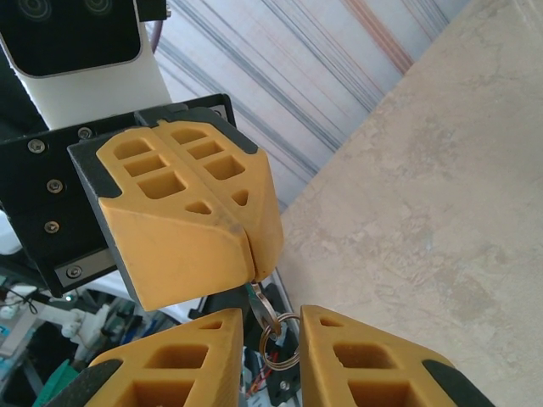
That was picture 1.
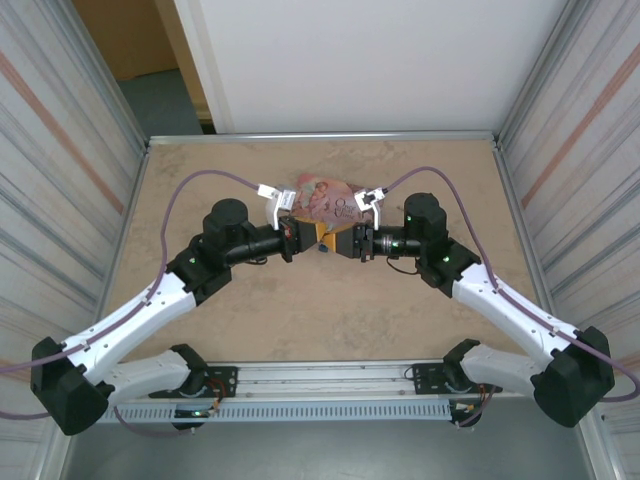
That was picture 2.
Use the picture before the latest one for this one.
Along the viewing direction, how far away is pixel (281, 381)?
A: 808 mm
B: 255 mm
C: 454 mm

C: 454 mm

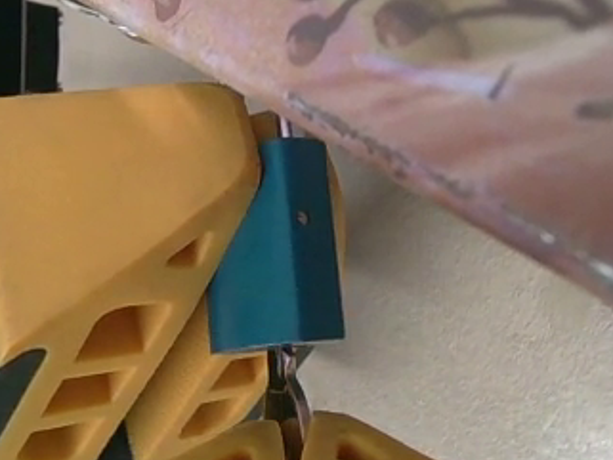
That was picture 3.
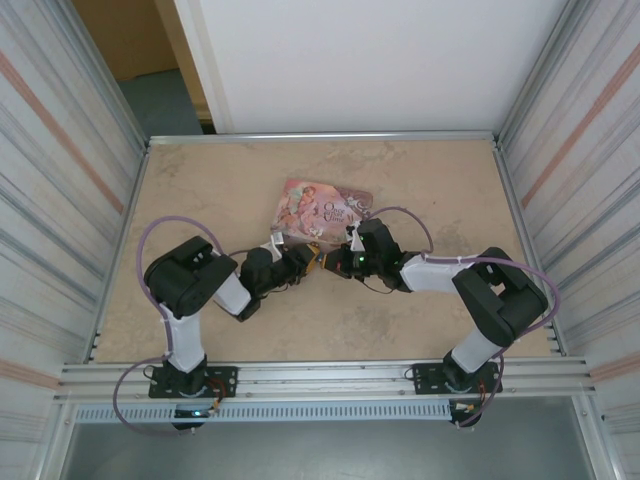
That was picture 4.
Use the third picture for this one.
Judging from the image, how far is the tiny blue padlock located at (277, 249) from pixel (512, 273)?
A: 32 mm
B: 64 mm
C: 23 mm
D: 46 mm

B: 64 mm

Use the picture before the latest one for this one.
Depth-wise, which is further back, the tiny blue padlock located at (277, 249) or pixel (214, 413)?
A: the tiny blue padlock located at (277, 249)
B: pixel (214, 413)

B: pixel (214, 413)

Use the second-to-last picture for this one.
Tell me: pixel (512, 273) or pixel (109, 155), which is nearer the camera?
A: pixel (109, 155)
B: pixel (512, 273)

A: pixel (109, 155)

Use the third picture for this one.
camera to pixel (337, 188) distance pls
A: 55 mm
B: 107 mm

B: 107 mm

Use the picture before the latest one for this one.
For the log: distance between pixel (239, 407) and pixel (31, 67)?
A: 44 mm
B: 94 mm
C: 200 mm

B: 94 mm

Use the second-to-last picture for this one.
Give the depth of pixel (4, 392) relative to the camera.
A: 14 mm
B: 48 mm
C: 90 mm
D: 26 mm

C: 90 mm

